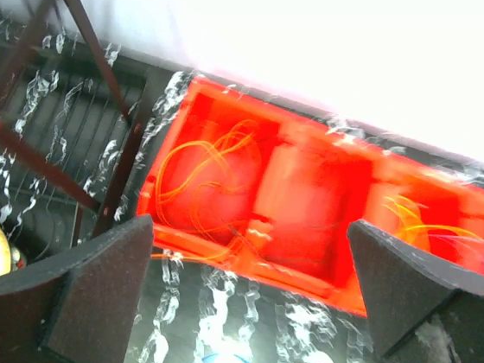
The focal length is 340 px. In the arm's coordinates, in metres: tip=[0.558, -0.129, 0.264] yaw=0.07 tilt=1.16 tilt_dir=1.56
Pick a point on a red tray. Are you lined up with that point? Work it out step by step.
Red tray: at (258, 201)
Spot straight below the gripper: (212, 259)
Error right in the picture ≈ 0.042 m
Error up in the picture ≈ 0.057 m
Picture right, in the arm's axes = (cos(yaw), sin(yaw)) = (cos(0.07), sin(0.07)) = (0.998, 0.070)
Picture up, in the arm's axes = (-sin(yaw), cos(yaw)) = (-0.070, 0.998)
Move = error right * picture right + error up * picture up = 0.042 * (0.998, 0.070) + 0.057 * (-0.070, 0.998) = (0.038, 0.060) m
Goal = tip + move = (0.558, -0.129) + (0.038, 0.060) = (0.596, -0.069) m
Length of the move = sqrt(0.038^2 + 0.060^2) = 0.071 m
Lined up (within 0.02 m)? 0.071 >= 0.02, so no
